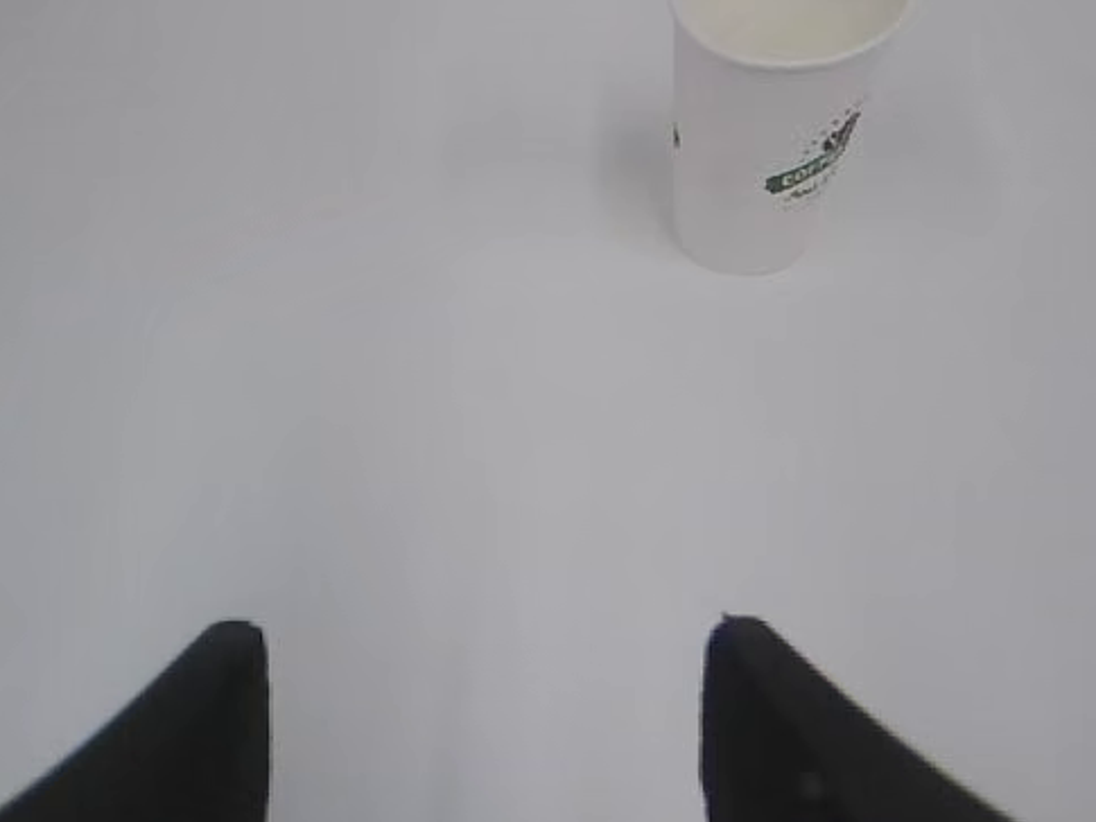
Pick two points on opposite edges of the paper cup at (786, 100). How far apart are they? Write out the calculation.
Real size ≈ 6.9 cm
Edges: (672, 100), (866, 100)
Apparent size = 866 − 672 = 194 px
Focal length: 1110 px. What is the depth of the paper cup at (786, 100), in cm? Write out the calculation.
Distance from the camera = focal length × real size ÷ apparent size = 1110 × 6.9 ÷ 194 = 39.5 cm
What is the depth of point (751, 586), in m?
0.383
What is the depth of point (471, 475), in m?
0.416
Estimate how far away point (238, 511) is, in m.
0.411
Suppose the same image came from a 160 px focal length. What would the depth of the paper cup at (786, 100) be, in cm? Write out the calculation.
Distance from the camera = focal length × real size ÷ apparent size = 160 × 6.9 ÷ 194 = 5.7 cm
